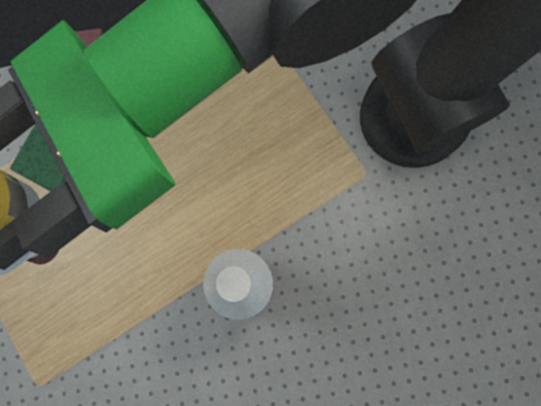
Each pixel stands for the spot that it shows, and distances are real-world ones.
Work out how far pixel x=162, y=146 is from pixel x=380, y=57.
I'd say 27.7 cm.
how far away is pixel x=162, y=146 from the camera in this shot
Roughly 66.3 cm.
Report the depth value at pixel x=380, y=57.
Approximately 54.4 cm.
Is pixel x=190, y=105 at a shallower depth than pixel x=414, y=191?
yes
